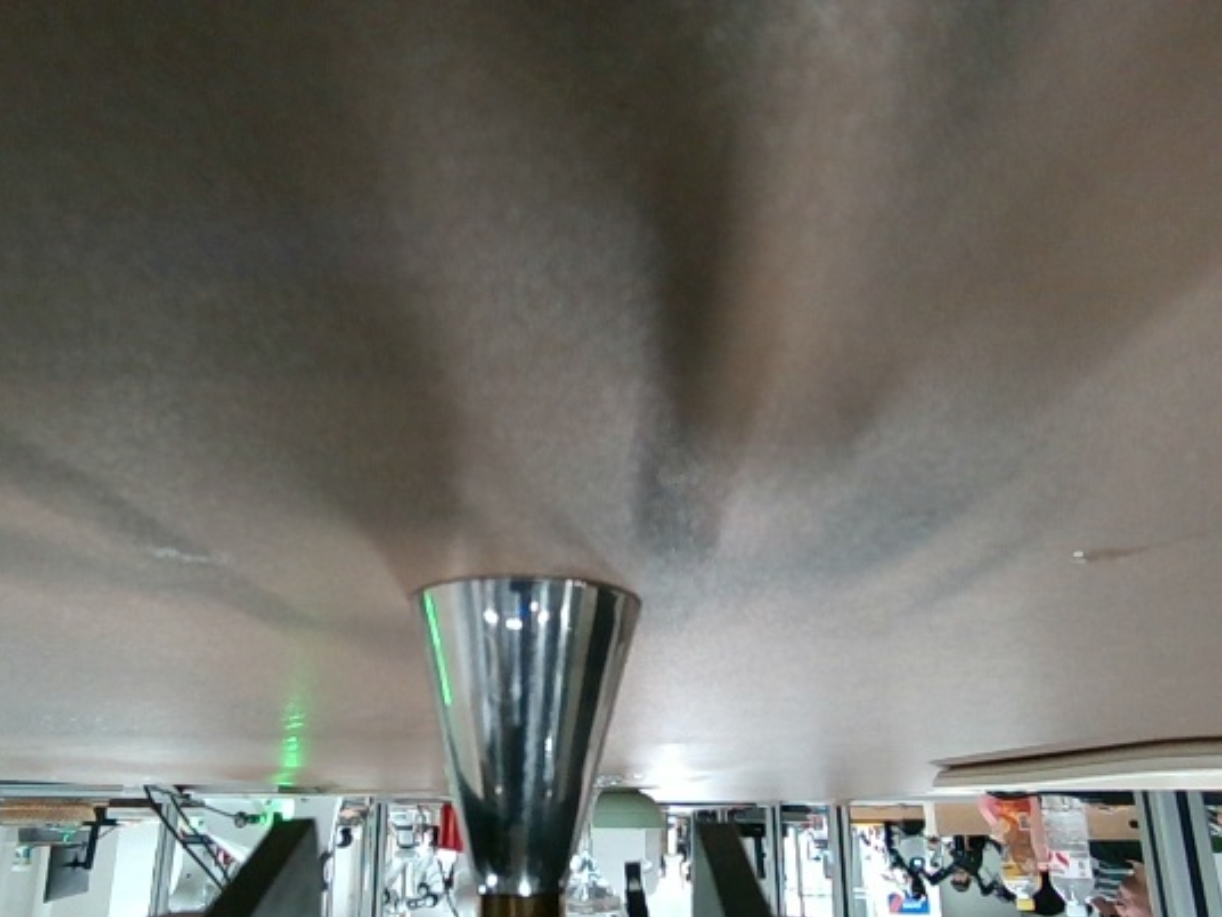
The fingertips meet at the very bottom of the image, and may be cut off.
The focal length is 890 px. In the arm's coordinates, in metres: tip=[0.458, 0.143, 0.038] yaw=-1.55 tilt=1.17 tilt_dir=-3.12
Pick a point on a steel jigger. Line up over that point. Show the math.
Steel jigger: pixel (525, 685)
Where the gripper would land: (504, 635)
Offset right in the image ≈ 0.006 m
Offset up in the image ≈ 0.039 m (measured parallel to the ground, though from here the point appears below the landing spot)
Image right, in the arm's axes = (cos(yaw), sin(yaw)) = (cos(-1.55), sin(-1.55)) = (0.021, -1.000)
Image up, in the arm's axes = (-sin(yaw), cos(yaw)) = (1.000, 0.021)
Move = offset right · image right + offset up · image up = 0.006 · (0.021, -1.000) + 0.039 · (1.000, 0.021) = (0.039, -0.005) m
Target = tip + move = (0.458, 0.143) + (0.039, -0.005) = (0.497, 0.138) m
Distance to move = √(0.039² + (-0.005)²) = 0.039 m
Lined up before moving (within 0.02 m)? 0.039 ≥ 0.02, so no
